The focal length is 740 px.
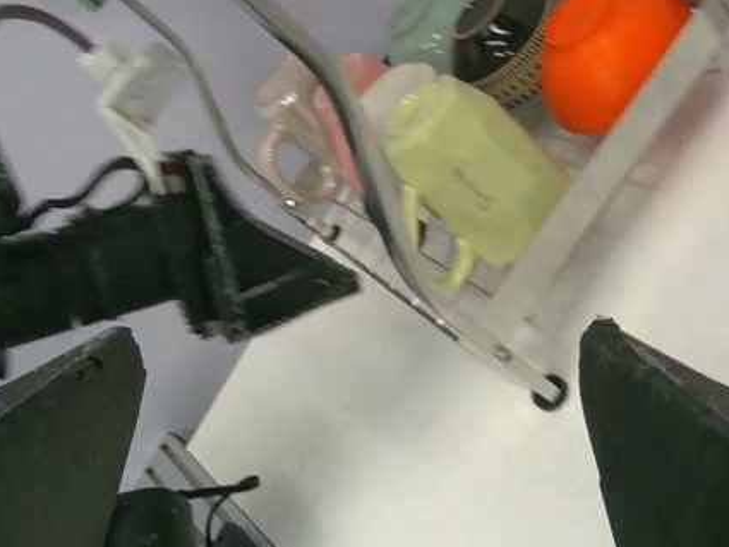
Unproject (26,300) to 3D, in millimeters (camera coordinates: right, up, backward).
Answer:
(-164, -13, -359)

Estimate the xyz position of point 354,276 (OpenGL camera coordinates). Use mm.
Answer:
(-6, -2, -425)

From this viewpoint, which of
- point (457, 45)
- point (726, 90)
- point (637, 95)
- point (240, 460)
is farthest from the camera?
point (240, 460)

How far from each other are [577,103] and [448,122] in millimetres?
110

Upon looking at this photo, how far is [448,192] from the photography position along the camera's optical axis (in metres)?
0.444

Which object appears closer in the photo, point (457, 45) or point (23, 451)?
point (23, 451)

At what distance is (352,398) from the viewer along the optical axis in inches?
24.41

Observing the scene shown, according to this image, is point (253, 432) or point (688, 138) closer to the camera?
point (688, 138)

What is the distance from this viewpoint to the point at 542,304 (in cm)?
51.9

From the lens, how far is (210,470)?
730mm

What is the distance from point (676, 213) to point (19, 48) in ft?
1.990

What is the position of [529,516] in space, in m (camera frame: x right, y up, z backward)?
(0.097, -0.143, -0.438)

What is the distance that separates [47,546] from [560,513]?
0.368 meters

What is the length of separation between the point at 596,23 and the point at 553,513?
0.984 feet

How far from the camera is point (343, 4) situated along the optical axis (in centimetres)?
86.5

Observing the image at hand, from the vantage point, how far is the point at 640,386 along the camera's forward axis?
117 millimetres

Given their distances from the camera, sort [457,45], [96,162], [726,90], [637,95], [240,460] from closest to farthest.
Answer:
[637,95] → [726,90] → [457,45] → [240,460] → [96,162]

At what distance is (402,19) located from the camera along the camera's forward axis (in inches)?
26.98

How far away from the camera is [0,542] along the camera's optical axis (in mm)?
92

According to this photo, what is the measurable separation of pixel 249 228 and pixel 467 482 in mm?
226

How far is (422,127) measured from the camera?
428 millimetres

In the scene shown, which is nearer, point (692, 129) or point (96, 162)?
point (692, 129)

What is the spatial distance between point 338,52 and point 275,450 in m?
0.470
